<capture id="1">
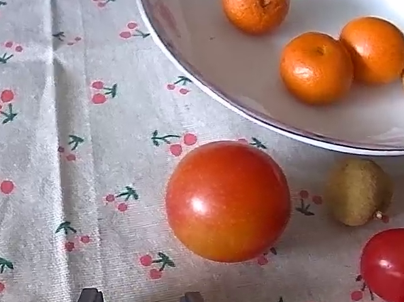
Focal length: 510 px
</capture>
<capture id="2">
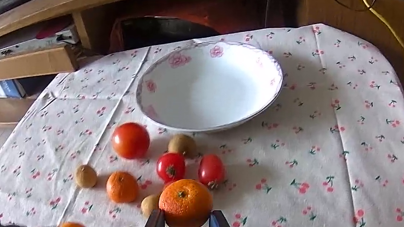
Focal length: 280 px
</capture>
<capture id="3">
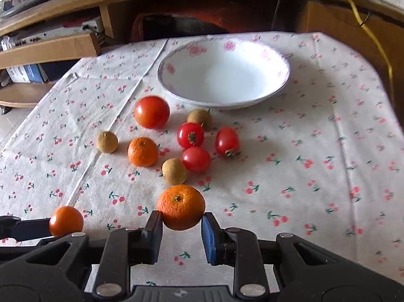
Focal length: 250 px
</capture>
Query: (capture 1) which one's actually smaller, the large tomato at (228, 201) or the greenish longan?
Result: The greenish longan
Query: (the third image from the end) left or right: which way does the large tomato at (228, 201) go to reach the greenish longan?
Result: Right
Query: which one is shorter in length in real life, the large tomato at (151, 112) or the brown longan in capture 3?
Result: The brown longan
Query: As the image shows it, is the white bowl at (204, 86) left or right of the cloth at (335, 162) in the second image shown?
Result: Left
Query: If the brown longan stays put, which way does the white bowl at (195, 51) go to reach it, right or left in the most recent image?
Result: Left
